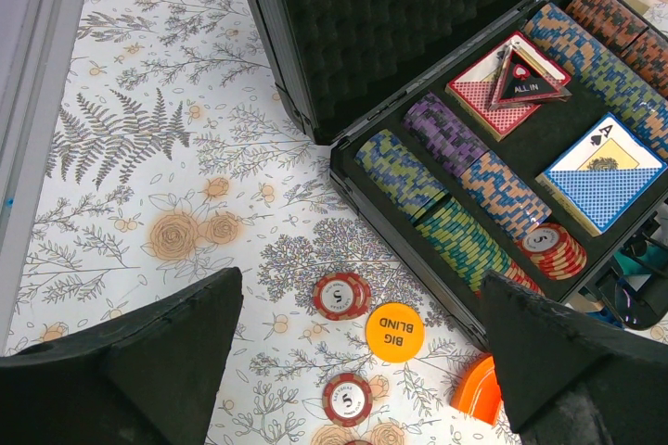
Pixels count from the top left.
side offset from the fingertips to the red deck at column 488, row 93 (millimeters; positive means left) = -107
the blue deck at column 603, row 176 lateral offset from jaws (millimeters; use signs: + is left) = -194
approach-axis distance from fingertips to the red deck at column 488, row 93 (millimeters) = 219
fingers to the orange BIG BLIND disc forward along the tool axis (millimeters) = 64
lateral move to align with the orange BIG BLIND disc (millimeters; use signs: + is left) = -28
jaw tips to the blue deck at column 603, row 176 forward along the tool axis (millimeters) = 153
